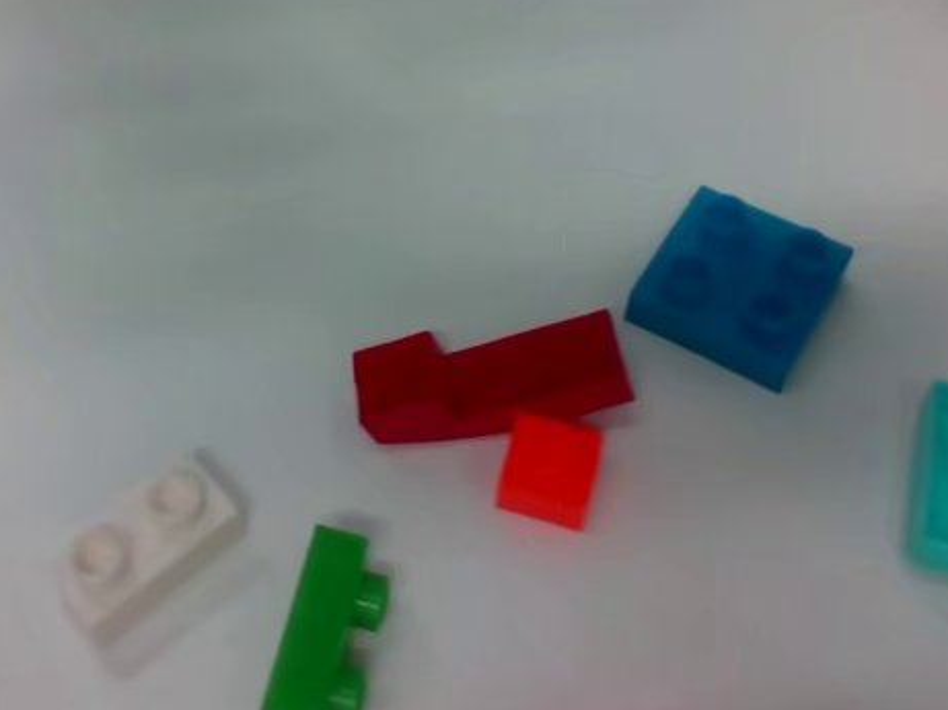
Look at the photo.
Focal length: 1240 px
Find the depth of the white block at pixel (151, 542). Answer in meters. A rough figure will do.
Close to 0.22 meters.
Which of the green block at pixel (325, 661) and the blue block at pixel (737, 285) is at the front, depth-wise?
The green block is closest.
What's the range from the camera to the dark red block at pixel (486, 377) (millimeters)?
Approximately 226 millimeters.
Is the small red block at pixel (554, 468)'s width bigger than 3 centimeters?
no
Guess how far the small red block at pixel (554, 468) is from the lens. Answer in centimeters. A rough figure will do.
It's 22 centimeters away.
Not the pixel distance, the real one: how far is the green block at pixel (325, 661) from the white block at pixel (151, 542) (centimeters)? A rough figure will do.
Around 4 centimeters, point to point.
